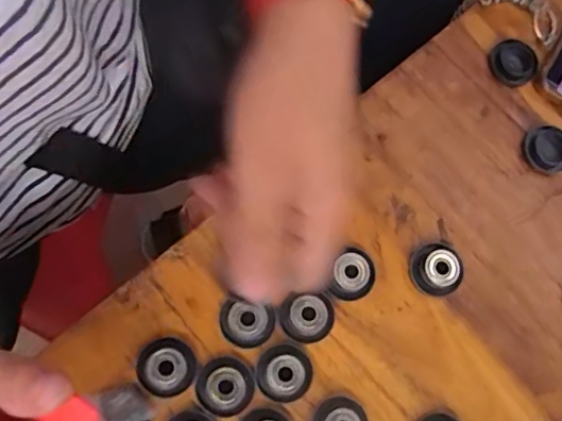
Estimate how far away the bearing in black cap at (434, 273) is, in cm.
38.3
